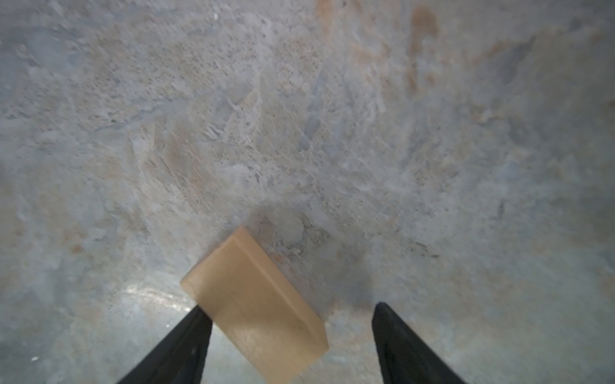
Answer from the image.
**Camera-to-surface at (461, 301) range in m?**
Approximately 0.102 metres.

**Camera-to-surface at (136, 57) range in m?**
Approximately 0.087 metres.

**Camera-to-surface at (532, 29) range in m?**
Approximately 0.086 metres.

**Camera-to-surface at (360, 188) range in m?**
Approximately 0.095 metres.

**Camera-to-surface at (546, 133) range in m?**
Approximately 0.092 metres.

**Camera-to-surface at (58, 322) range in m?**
Approximately 0.103 metres.

